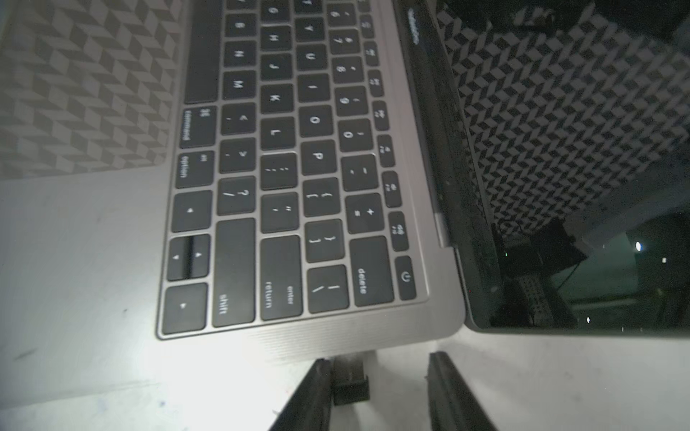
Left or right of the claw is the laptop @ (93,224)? Left
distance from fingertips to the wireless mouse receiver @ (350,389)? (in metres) Roughly 0.011m
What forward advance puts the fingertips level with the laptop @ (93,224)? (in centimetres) Roughly 2.7cm
